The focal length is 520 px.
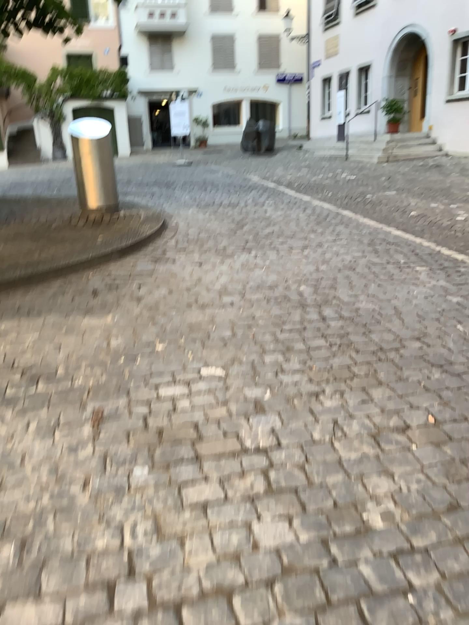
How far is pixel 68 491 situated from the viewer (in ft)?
6.33

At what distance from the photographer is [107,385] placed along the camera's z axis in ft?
8.82

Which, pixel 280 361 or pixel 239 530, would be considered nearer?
pixel 239 530

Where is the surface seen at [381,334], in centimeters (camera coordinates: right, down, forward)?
(97, 19, 341)

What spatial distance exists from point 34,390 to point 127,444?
27.7 inches

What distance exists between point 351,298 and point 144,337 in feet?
5.57

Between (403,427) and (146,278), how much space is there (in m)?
2.61

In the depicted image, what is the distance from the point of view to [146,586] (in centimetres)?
155

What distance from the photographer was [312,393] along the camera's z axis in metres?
2.66

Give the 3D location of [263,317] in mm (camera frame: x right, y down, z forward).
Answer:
(213, 82, 3635)

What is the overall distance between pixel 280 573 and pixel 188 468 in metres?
0.60

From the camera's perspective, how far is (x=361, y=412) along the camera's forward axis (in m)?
2.50

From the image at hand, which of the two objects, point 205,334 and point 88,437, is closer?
point 88,437

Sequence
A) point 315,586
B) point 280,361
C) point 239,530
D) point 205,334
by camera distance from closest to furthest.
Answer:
point 315,586
point 239,530
point 280,361
point 205,334

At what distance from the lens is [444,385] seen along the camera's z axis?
278 centimetres

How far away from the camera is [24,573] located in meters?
1.58

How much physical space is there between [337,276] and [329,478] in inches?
109

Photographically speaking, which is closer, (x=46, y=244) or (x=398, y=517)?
(x=398, y=517)

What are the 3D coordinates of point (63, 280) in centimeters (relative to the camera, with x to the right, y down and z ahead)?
(-138, -20, 422)

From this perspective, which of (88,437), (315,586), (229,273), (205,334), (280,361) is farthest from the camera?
(229,273)

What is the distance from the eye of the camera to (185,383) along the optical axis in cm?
274

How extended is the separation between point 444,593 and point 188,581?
0.77 m

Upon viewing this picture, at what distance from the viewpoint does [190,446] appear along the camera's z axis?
2.21 meters
